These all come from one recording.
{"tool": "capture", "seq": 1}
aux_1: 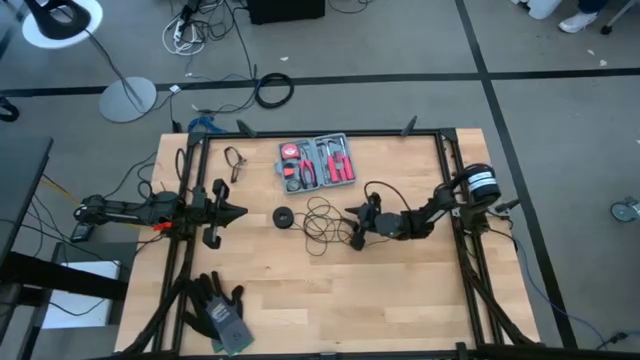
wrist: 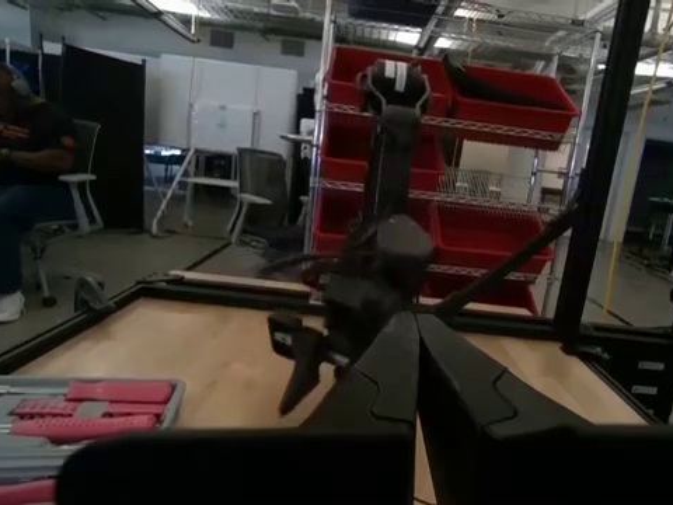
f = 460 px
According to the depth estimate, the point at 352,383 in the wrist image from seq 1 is 7 cm from the camera.
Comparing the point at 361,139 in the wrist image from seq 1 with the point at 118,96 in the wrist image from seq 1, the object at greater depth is the point at 118,96 in the wrist image from seq 1.
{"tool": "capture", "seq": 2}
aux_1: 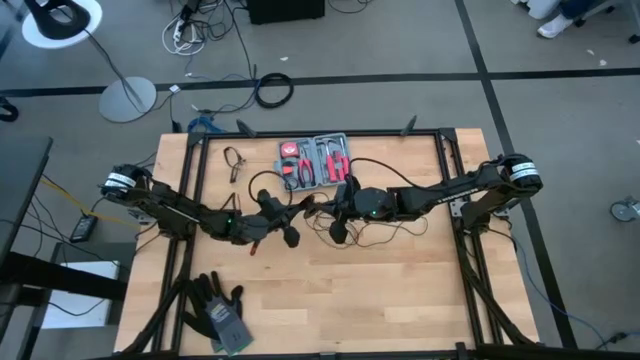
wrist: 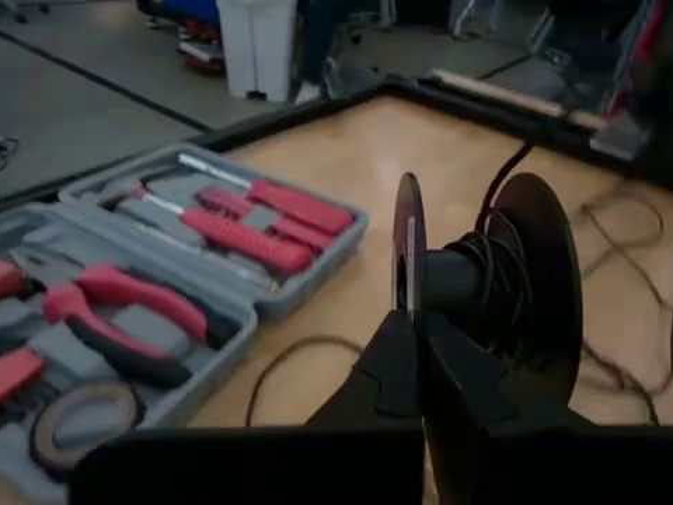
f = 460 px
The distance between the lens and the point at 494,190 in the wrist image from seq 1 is 225 cm.
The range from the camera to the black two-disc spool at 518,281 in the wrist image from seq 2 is 12 cm.
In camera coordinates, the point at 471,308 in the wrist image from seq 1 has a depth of 87 cm.
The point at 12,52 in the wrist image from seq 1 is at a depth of 398 cm.
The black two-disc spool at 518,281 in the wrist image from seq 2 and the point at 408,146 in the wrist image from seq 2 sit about 41 cm from each other.
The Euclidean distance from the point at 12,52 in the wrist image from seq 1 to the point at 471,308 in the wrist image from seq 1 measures 459 cm.
